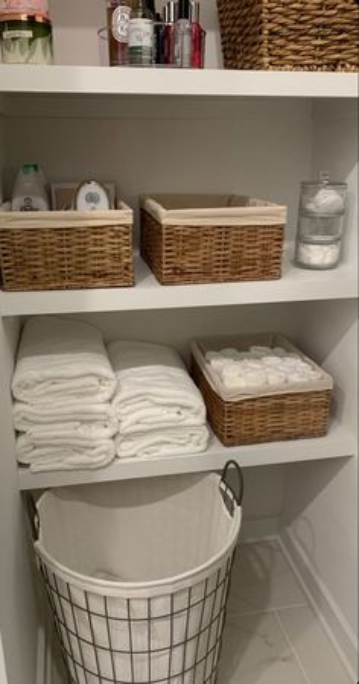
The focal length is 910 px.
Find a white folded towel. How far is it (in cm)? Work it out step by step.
Position in the image: (61, 362)
Opposite edges: (19, 353), (113, 374)
Apparent span = √((113 − 19)² + (374 − 353)²) = 96 px
Real span ≈ 22.7 cm
Distance from the camera = focal length × real span / apparent span = 910 × 22.7 / 96 = 215.2 cm
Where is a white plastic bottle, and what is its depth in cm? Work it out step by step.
Position in the image: (29, 190)
Opposite edges: (29, 164), (29, 210)
Apparent span = 210 − 164 = 46 px
Real span ≈ 10.5 cm
Distance from the camera = focal length × real span / apparent span = 910 × 10.5 / 46 = 207.7 cm
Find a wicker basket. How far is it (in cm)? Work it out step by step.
Position in the image: (212, 237)
Opposite edges: (142, 234), (282, 242)
Apparent span = √((282 − 142)² + (242 − 234)²) = 140 px
Real span ≈ 31.4 cm
Distance from the camera = focal length × real span / apparent span = 910 × 31.4 / 140 = 204.1 cm
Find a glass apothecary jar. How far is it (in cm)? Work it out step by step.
Position in the image: (320, 224)
Opposite edges: (315, 268), (326, 174)
Apparent span = √((326 − 315)² + (268 − 174)²) = 95 px
Real span ≈ 22.3 cm
Distance from the camera = focal length × real span / apparent span = 910 × 22.3 / 95 = 213.6 cm
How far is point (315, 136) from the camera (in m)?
2.339
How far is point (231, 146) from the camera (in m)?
2.330
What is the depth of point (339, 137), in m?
2.198
